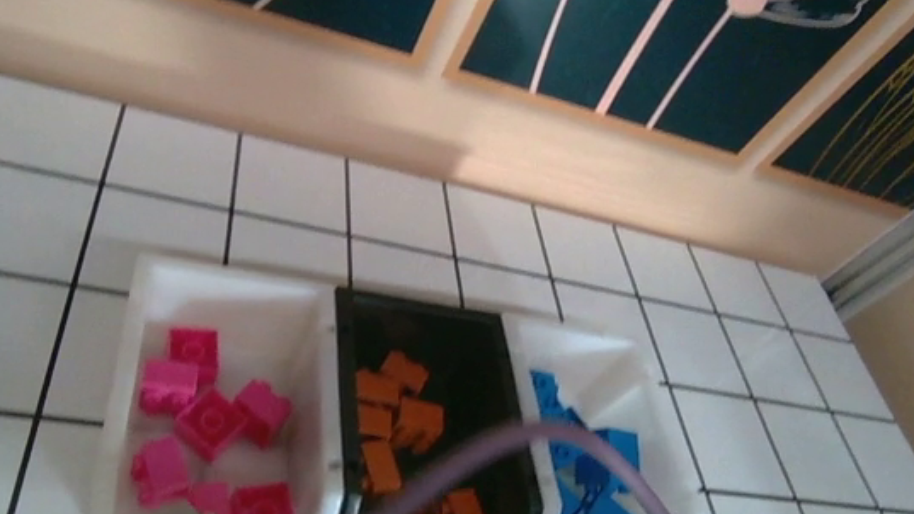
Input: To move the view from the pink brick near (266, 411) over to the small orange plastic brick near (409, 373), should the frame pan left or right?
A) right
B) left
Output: A
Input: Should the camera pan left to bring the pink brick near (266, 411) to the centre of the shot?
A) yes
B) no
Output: A
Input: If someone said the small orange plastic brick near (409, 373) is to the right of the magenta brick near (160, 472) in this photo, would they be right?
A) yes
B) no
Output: A
